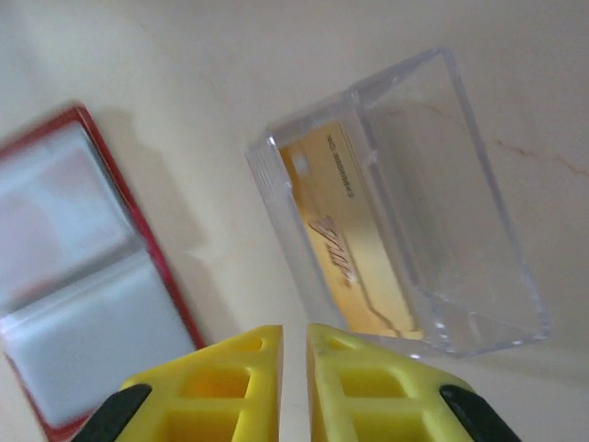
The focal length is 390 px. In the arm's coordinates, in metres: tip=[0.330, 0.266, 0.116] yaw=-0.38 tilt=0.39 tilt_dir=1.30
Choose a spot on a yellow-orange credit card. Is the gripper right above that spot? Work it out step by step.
Yellow-orange credit card: pixel (346, 236)
Spot straight below the gripper: (303, 256)
Error right in the image ~ 0.017 m
Error up in the image ~ 0.016 m
Image right, in the arm's axes = (cos(yaw), sin(yaw)) = (cos(-0.38), sin(-0.38)) = (0.929, -0.371)
Image up, in the arm's axes = (-sin(yaw), cos(yaw)) = (0.371, 0.929)
Move = error right * image right + error up * image up = 0.017 * (0.929, -0.371) + 0.016 * (0.371, 0.929) = (0.022, 0.009) m
New position = tip + move = (0.330, 0.266) + (0.022, 0.009) = (0.352, 0.275) m
Distance to move = sqrt(0.022**2 + 0.009**2) = 0.024 m
Lined up (within 0.02 m)? 0.024 >= 0.02, so no
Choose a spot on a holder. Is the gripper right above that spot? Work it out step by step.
Holder: pixel (65, 265)
Spot straight below the gripper: (303, 256)
Error right in the image ~ -0.121 m
Error up in the image ~ -0.006 m
Image right, in the arm's axes = (cos(yaw), sin(yaw)) = (cos(-0.38), sin(-0.38)) = (0.929, -0.371)
Image up, in the arm's axes = (-sin(yaw), cos(yaw)) = (0.371, 0.929)
Move = error right * image right + error up * image up = -0.121 * (0.929, -0.371) + (-0.006) * (0.371, 0.929) = (-0.115, 0.039) m
New position = tip + move = (0.330, 0.266) + (-0.115, 0.039) = (0.215, 0.305) m
Distance to move = sqrt((-0.115)**2 + 0.039**2) = 0.121 m
Lined up (within 0.02 m)? 0.121 >= 0.02, so no
